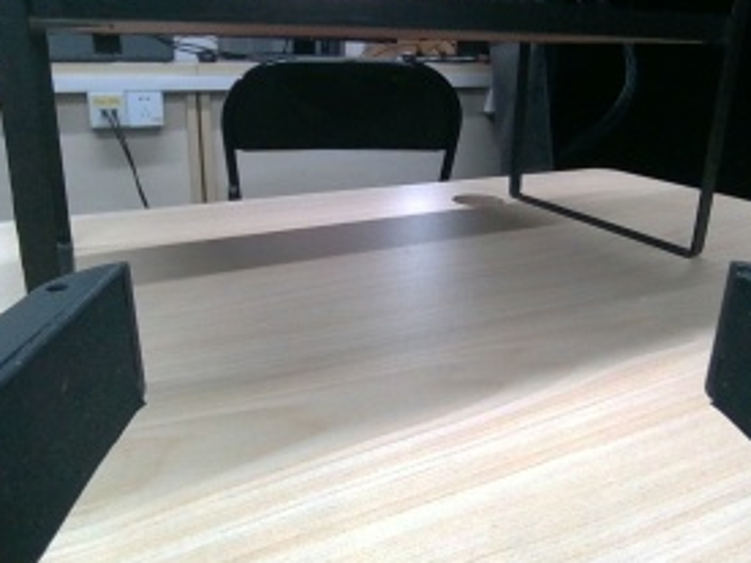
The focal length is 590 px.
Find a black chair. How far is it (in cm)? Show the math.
Pixel: (341, 121)
Edge pixels: (224, 133), (460, 111)
Apparent span = √((460 - 224)² + (133 - 111)²) = 237 px
True span ≈ 41.9 cm
Distance = focal length × true span / apparent span = 590 × 41.9 / 237 = 104.3 cm
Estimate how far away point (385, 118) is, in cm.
104.8
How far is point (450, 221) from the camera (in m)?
0.500
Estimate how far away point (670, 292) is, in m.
0.353
